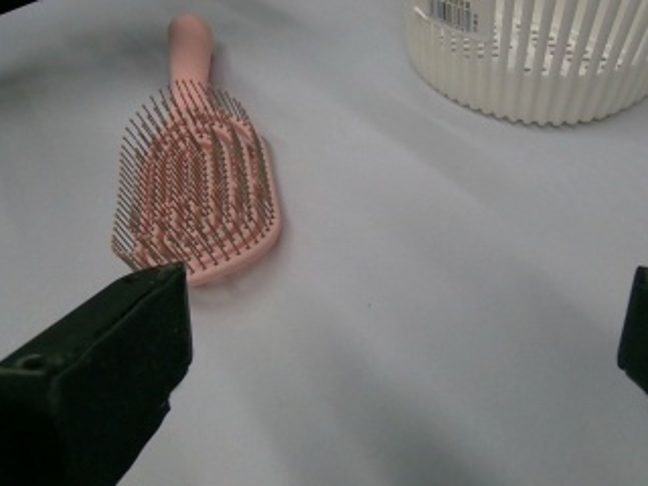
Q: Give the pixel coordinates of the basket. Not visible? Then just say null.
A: (x=547, y=55)
